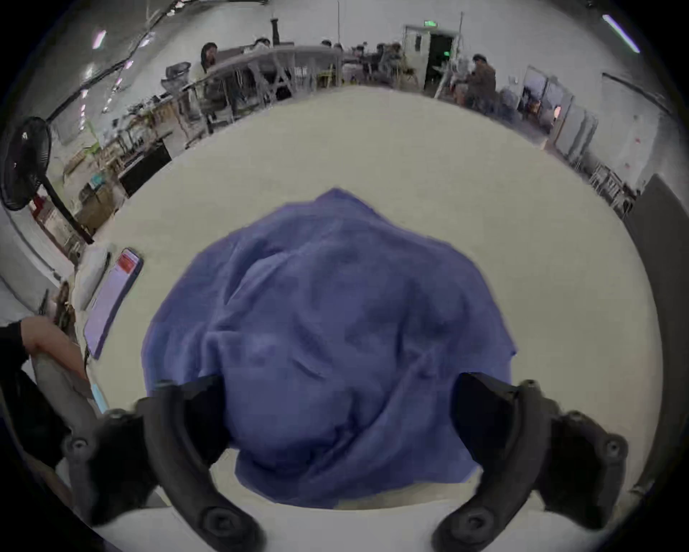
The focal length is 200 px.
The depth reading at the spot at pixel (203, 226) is 8.3 inches.
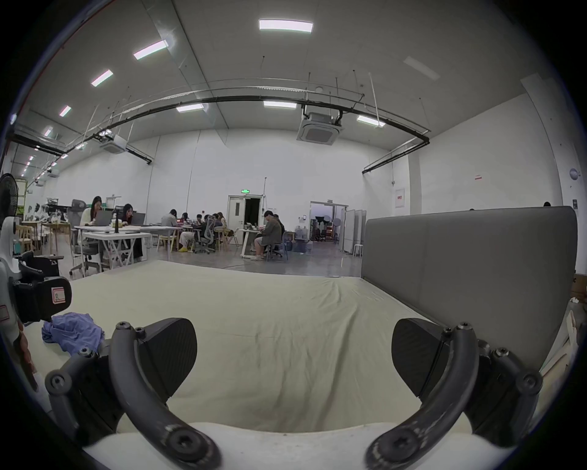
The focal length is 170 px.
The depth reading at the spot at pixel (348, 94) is 164.1 inches.
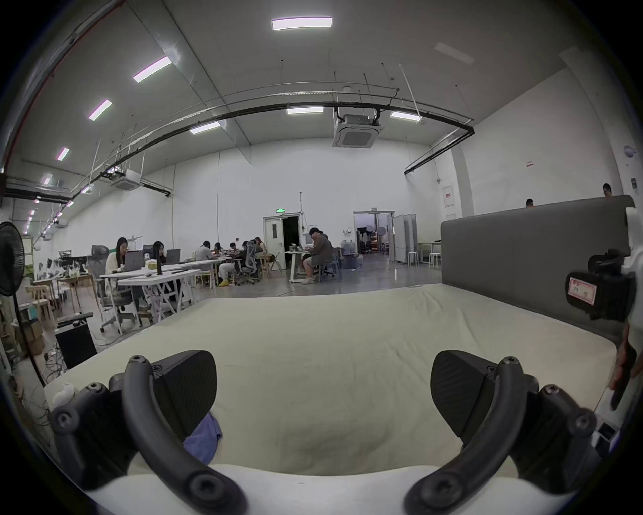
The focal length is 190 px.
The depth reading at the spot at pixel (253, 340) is 28.1 inches.
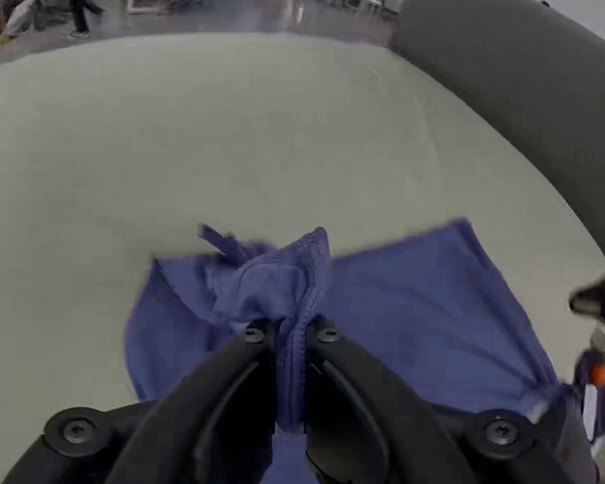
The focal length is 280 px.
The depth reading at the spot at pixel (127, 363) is 10.3 inches.
